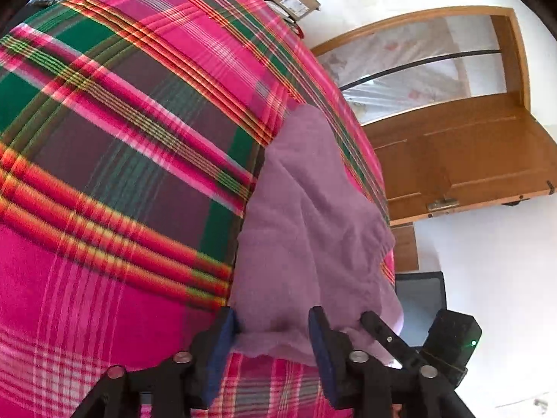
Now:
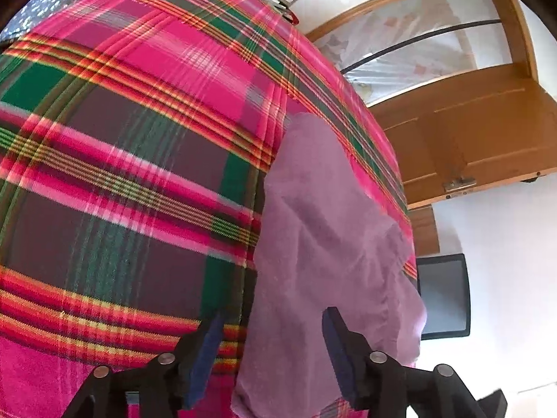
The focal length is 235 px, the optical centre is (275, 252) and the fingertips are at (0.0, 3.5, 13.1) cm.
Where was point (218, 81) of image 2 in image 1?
[234, 70]
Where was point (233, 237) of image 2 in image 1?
[234, 191]
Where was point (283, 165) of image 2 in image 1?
[284, 140]
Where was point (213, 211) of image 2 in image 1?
[220, 166]
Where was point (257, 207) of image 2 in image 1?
[255, 173]
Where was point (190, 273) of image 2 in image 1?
[195, 208]
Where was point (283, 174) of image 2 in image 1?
[284, 147]
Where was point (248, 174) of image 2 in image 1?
[251, 146]
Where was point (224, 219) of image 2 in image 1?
[228, 175]
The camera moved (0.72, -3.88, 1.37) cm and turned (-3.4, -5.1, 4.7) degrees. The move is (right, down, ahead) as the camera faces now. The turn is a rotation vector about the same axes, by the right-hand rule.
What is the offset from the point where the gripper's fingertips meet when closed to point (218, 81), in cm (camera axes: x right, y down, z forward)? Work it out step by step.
Match in image 1: (234, 70)
Lens distortion: too large to triangulate
Depth ≈ 14.4 cm
Right of the camera ≈ -4.5 cm
Down from the camera ≈ -13.4 cm
Offset = (right, down, depth) - fingertips = (-4.5, -13.4, 14.4) - (0.0, 3.5, 13.1) = (-4.5, -16.9, 1.3) cm
Is that point where the fingertips would close? no
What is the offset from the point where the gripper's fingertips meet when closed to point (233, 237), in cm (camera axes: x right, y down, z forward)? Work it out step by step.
Match in image 1: (234, 191)
Lens distortion: small
With the camera's turn undone = (234, 191) rotated by (3.4, 5.1, -4.7) degrees = (249, 179)
Parallax in y = 179 - 237 = -58 px
Pixels from centre = 179 - 252 = -73 px
Depth = (focal length · move down - pixels from centre · move ahead) / parallax = (235 · (-3.88) - (-73) · 1.37) / (-58) = (-911.8 - (-100.01)) / (-58) = -811.79 / (-58) = 14.0 cm
Right of the camera = (x - centre x) · depth / focal length = (233 - 275) · 14.0 / 235 = -2.5 cm
Down from the camera = (y - centre y) · depth / focal length = (237 - 252) · 14.0 / 235 = -0.9 cm
Offset = (right, down, depth) - fingertips = (-2.5, -0.9, 14.0) - (0.0, 3.5, 13.1) = (-2.5, -4.4, 0.9) cm
Is that point where the fingertips would close? no
